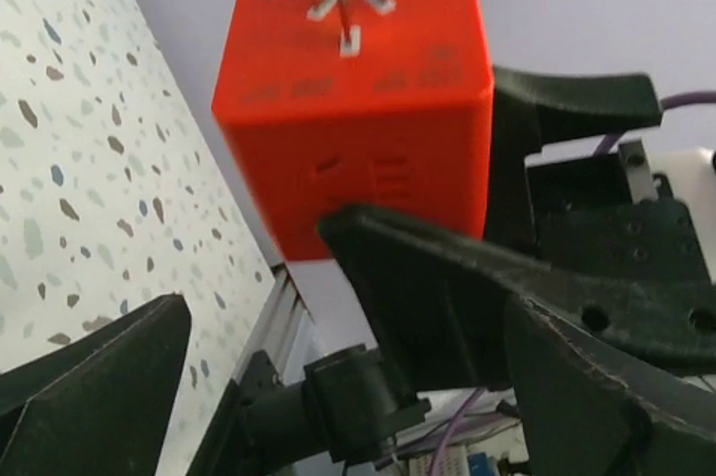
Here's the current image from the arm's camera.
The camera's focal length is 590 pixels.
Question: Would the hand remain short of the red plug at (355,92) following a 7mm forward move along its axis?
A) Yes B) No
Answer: A

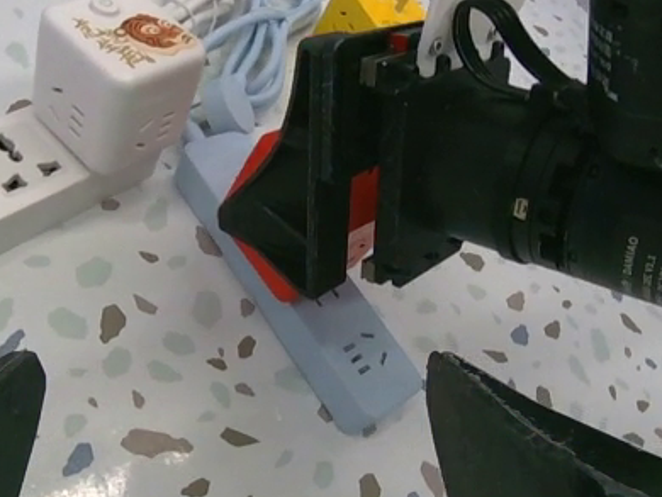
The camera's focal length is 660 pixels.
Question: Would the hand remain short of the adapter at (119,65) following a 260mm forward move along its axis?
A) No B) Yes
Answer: A

